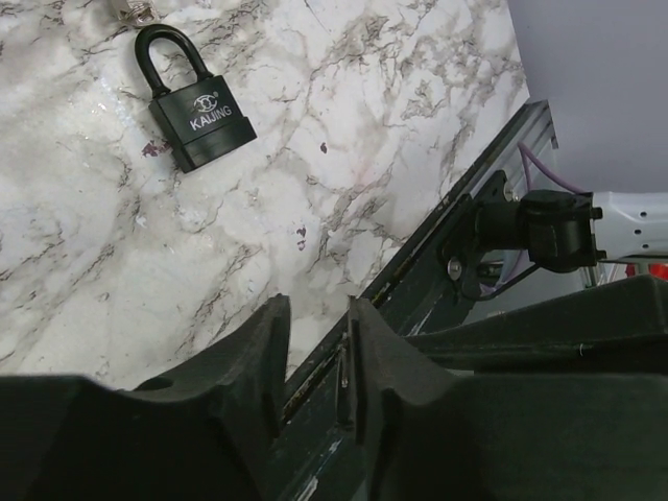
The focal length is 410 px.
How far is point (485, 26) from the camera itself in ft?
1.83

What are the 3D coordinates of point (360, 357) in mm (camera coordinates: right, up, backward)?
(6, -25, -99)

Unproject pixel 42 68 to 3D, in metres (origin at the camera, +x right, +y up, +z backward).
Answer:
(-0.164, 0.104, -0.225)

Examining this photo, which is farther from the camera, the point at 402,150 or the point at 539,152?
the point at 539,152

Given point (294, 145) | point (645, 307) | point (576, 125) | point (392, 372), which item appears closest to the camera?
point (392, 372)

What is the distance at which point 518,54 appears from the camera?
2.077 ft

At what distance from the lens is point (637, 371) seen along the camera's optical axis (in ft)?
0.45

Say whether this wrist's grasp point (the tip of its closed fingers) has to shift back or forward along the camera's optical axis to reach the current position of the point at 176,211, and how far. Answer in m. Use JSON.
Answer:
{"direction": "forward", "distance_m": 0.130}

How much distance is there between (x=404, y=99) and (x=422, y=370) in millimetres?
414

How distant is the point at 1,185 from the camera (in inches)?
8.46

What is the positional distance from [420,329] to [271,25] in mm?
342

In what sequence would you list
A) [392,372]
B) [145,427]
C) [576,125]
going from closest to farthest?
[145,427] → [392,372] → [576,125]

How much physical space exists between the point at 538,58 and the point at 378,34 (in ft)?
1.26

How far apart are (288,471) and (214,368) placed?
31.7 centimetres

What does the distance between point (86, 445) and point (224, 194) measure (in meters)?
0.28

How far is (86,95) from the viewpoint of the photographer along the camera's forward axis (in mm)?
240

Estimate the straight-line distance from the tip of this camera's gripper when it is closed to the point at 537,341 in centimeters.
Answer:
8.1

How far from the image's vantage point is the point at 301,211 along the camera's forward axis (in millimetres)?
353

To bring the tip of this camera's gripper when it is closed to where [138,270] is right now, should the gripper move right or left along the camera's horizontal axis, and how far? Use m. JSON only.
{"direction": "left", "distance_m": 0.122}

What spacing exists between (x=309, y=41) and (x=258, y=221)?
0.543ft

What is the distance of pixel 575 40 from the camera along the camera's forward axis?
0.61 metres

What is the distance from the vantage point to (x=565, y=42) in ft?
2.03

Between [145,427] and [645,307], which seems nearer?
[145,427]

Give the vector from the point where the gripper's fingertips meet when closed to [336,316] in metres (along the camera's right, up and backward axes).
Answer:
(0.006, -0.039, -0.237)

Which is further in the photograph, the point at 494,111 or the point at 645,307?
the point at 494,111

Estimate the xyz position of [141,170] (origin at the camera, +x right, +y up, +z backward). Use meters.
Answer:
(-0.127, 0.055, -0.263)

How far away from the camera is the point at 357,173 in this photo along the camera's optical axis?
0.40 m
